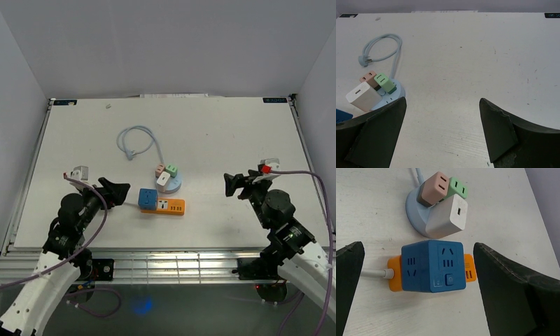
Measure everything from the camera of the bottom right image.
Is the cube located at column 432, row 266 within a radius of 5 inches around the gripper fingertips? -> Yep
